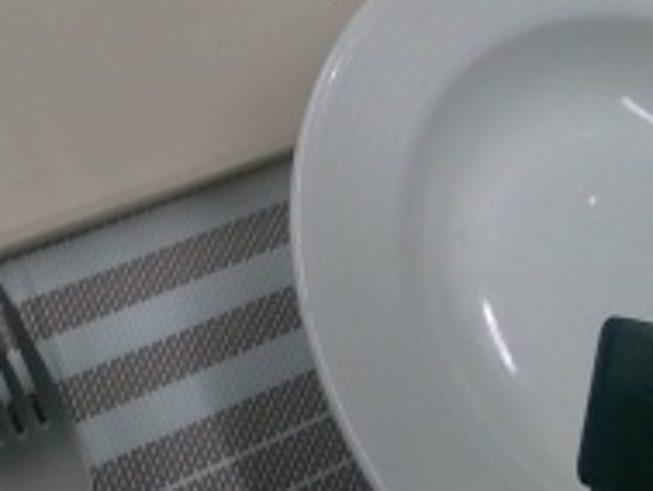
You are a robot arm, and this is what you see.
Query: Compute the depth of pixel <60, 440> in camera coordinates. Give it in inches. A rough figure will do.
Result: 7
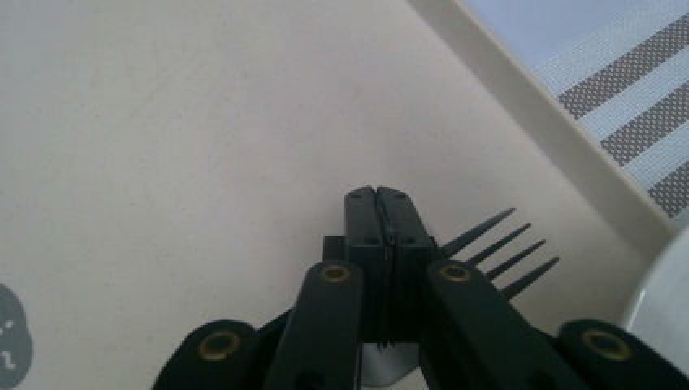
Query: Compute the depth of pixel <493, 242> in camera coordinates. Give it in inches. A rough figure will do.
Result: 5
